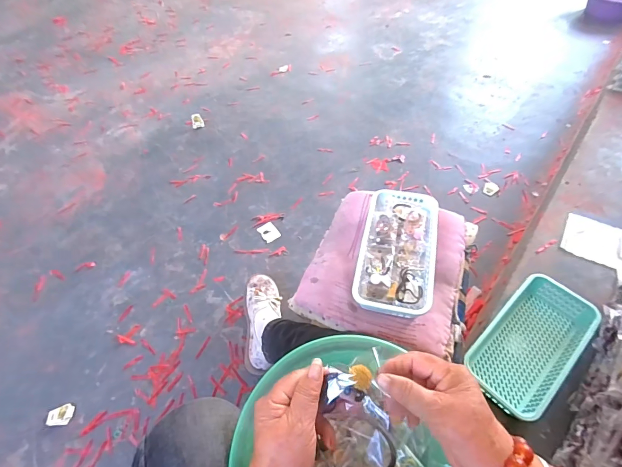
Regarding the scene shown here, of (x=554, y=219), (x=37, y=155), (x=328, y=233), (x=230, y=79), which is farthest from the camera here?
(x=230, y=79)

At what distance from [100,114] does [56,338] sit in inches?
39.57

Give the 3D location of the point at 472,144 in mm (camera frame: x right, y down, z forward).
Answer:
(609, -336, 1316)

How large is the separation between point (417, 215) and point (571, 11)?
2.36m

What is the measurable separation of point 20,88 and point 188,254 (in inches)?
53.32

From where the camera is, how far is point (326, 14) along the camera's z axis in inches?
84.30

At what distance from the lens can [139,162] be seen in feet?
4.21

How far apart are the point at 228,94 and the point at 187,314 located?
1038 mm

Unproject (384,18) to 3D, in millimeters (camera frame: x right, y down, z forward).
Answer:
(436, -1274, 2067)

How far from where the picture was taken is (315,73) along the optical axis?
65.04 inches

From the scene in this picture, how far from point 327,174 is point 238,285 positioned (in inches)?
20.31

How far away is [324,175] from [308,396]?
0.98 meters

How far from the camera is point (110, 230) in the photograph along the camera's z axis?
111.1 centimetres

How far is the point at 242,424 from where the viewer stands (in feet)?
1.19

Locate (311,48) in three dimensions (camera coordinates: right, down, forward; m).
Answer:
(0.004, -0.969, 1.826)

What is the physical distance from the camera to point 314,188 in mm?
1190

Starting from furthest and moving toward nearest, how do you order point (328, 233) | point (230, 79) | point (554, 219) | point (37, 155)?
point (230, 79)
point (37, 155)
point (554, 219)
point (328, 233)

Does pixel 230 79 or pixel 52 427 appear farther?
pixel 230 79

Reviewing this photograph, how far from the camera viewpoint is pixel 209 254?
1.03m

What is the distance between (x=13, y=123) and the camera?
1.46m

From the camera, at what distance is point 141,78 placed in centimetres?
166.3

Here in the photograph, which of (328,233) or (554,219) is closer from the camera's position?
(328,233)

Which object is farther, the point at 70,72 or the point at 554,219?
the point at 70,72
